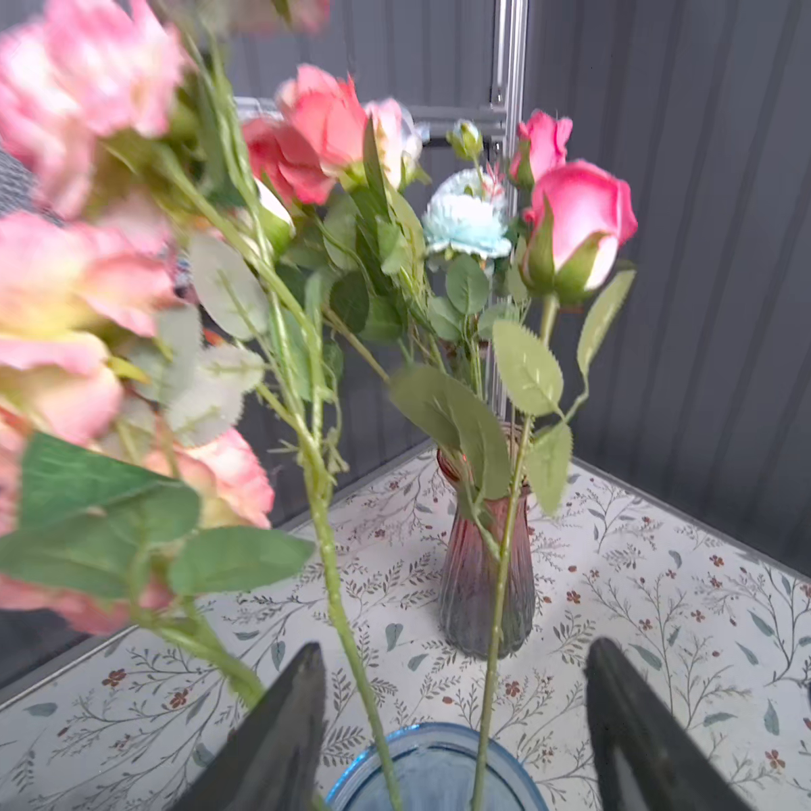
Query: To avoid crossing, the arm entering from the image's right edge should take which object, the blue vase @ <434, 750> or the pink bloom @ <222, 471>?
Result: the blue vase
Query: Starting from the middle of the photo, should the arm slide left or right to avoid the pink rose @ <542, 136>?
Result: left
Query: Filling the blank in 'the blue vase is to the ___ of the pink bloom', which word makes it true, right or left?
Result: right
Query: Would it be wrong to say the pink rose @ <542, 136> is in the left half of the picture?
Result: yes
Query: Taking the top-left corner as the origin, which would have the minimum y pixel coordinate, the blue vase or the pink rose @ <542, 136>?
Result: the pink rose
